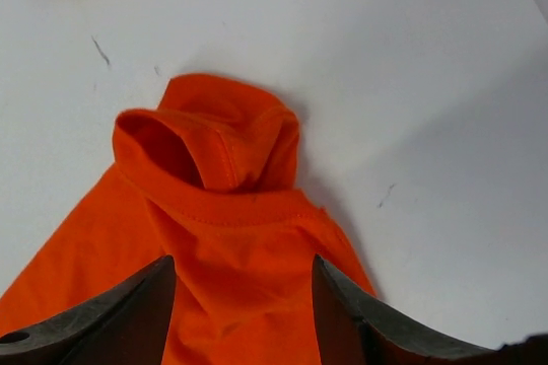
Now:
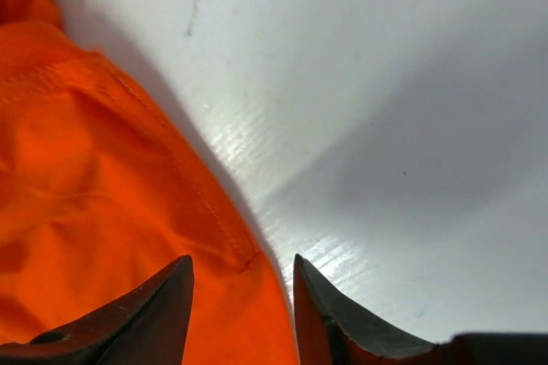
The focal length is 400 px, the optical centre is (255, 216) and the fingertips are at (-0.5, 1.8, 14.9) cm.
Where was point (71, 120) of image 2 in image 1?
[294, 247]
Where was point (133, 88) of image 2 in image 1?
[338, 232]
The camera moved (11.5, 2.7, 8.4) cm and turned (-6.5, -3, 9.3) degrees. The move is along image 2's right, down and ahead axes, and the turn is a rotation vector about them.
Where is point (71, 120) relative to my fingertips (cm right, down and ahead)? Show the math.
Match in image 1: (294, 247)
Lens distortion: small
With the camera's turn undone = (294, 247) rotated by (6.5, 3, -9.3) degrees = (316, 193)
Shift in x = 316 - 71 = 245 px
Pixels from centre = 316 - 255 = 61 px
Depth = (focal length * move right - pixels from centre * move ahead) / shift = (400 * 11.5 - 61 * 8.4) / 245 = (4600 - 512.4) / 245 = 4087.6 / 245 = 16.7 cm
Right of the camera = (x - centre x) * depth / focal length = (71 - 255) * 16.7 / 400 = -7.7 cm
Down from the camera = (y - centre y) * depth / focal length = (120 - 216) * 16.7 / 400 = -4.0 cm
From the fingertips = (right, down, depth) - fingertips = (-7.7, -4.0, 16.7) - (-0.5, 1.8, 14.9) = (-7.2, -5.8, 1.8) cm
Between the fingers? no
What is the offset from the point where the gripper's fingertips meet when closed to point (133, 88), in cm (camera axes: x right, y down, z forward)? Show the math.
Match in image 1: (338, 232)
Lens distortion: small
With the camera's turn undone = (338, 232) rotated by (6.5, 3, -9.3) degrees = (358, 171)
Shift in x = 358 - 133 = 225 px
Pixels from centre = 358 - 255 = 103 px
Depth = (focal length * move right - pixels from centre * move ahead) / shift = (400 * 11.5 - 103 * 8.4) / 225 = (4600 - 865.2) / 225 = 3734.8 / 225 = 16.6 cm
Right of the camera = (x - centre x) * depth / focal length = (133 - 255) * 16.6 / 400 = -5.1 cm
Down from the camera = (y - centre y) * depth / focal length = (88 - 216) * 16.6 / 400 = -5.3 cm
From the fingertips = (right, down, depth) - fingertips = (-5.1, -5.3, 16.6) - (-0.5, 1.8, 14.9) = (-4.6, -7.1, 1.7) cm
Between the fingers? no
